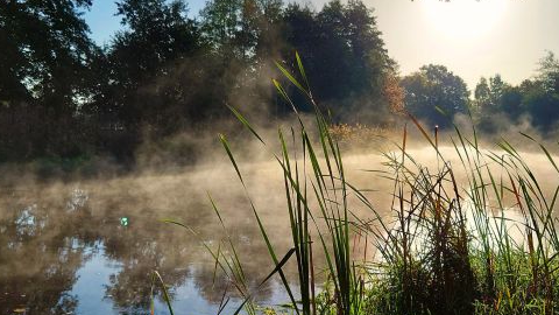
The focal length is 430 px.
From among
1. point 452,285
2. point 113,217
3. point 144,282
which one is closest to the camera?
point 452,285

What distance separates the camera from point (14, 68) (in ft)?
57.5

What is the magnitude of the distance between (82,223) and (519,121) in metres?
55.7

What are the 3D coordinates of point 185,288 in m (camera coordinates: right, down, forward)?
(-0.94, 1.30, 4.44)

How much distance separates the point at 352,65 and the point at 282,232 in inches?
1053

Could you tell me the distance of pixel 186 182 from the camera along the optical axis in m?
11.4

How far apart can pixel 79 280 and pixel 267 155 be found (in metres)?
11.6

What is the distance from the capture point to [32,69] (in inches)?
729

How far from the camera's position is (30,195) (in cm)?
941

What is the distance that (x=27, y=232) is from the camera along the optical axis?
6400 millimetres

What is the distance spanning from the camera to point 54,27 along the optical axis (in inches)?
757

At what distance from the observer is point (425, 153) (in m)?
18.8

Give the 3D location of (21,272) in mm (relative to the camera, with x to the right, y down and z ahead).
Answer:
(-2756, 1218, 4765)

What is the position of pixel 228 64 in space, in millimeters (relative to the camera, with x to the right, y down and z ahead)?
(-2764, -5088, 23443)

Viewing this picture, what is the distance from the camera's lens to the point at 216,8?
30288 mm

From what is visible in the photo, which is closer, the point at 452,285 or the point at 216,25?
the point at 452,285

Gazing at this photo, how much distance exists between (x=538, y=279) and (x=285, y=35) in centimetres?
2869

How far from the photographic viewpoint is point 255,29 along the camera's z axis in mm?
29192

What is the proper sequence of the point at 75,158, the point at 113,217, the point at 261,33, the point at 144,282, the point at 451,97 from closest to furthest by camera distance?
the point at 144,282 < the point at 113,217 < the point at 75,158 < the point at 261,33 < the point at 451,97

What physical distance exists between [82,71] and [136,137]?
4954 mm

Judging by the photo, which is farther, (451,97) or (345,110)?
(451,97)

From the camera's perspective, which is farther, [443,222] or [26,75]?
[26,75]

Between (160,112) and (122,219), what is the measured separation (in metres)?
13.6
